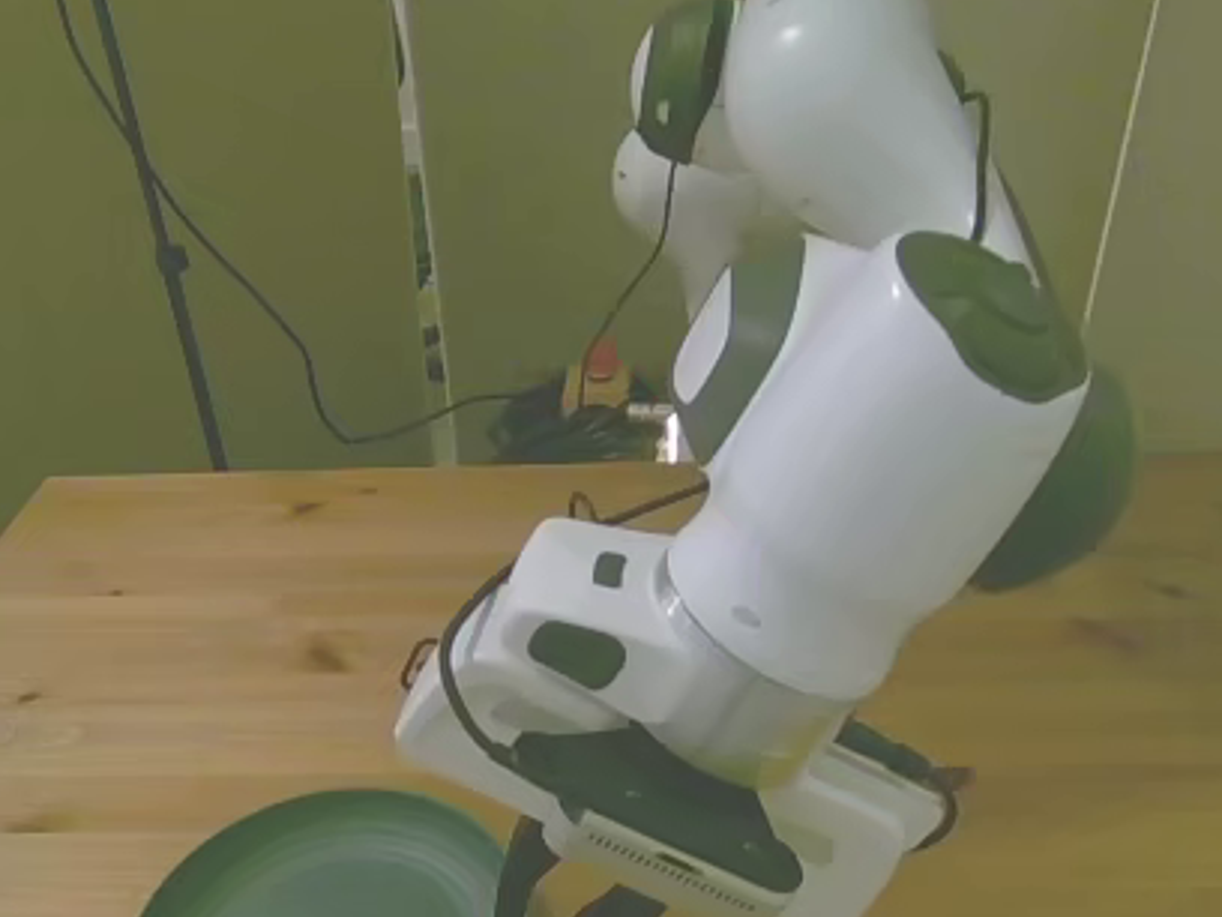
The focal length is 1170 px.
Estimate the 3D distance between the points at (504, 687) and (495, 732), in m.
0.022
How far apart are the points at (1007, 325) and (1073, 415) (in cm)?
3.6
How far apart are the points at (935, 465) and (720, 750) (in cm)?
12.1
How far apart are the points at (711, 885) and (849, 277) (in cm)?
23.9
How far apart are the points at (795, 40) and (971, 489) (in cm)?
31.9
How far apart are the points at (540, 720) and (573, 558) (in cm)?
6.3
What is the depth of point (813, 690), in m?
0.378
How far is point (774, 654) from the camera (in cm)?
36.9
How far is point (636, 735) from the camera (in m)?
0.420
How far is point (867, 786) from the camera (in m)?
0.433
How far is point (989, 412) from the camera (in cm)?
32.2
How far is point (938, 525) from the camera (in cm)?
33.8
